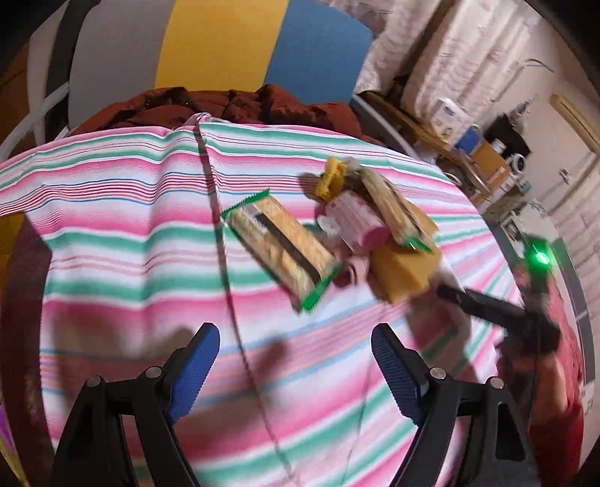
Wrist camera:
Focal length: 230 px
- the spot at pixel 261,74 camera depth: 58.8 centimeters
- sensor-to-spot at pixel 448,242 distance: 35.4 centimeters
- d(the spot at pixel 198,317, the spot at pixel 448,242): 41.2 centimeters
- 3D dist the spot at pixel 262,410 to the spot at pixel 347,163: 26.1 centimeters
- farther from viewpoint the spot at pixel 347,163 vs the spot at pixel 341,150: the spot at pixel 341,150
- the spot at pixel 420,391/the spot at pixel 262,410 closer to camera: the spot at pixel 420,391
